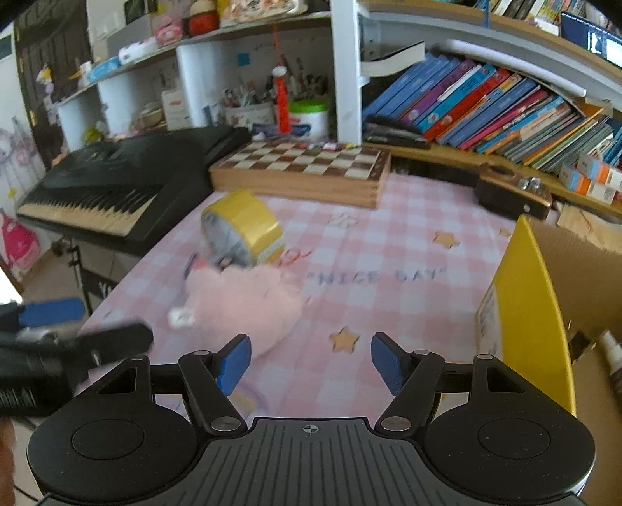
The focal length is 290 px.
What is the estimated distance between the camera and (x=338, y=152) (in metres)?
0.465

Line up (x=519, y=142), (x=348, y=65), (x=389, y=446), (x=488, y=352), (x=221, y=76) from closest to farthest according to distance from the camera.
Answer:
(x=389, y=446)
(x=488, y=352)
(x=348, y=65)
(x=519, y=142)
(x=221, y=76)

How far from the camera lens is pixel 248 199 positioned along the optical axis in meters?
0.279

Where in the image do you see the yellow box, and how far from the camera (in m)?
[533, 311], 0.141 m

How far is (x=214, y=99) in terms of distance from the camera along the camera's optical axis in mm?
675

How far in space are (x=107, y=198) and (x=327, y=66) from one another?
622mm

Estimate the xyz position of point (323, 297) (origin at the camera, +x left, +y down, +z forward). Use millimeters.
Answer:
(-11, 29, 294)

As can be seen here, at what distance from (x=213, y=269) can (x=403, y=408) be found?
0.185m

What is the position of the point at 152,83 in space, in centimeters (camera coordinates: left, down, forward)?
(60.8, -70.5, 81.0)

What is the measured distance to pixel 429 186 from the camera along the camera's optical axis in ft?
1.528

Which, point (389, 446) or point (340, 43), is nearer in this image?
point (389, 446)

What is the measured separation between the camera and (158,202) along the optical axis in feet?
1.408

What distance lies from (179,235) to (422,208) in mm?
365

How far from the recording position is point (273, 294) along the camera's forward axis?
22.8 centimetres

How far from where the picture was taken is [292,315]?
23.9 cm

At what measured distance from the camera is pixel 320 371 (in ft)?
0.763

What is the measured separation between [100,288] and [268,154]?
3.073 ft

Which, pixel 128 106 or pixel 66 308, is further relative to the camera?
pixel 128 106
